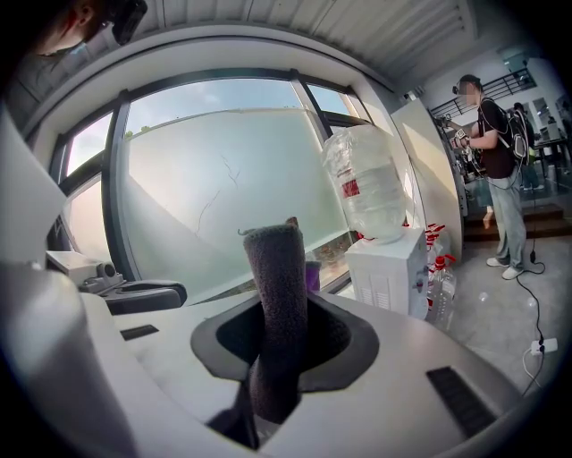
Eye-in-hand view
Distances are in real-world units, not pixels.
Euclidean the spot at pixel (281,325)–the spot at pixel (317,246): 99.1 centimetres
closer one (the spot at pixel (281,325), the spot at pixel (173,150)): the spot at pixel (281,325)
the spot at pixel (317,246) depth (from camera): 103.2 centimetres
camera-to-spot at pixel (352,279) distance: 58.9 centimetres
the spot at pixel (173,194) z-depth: 68.9 centimetres
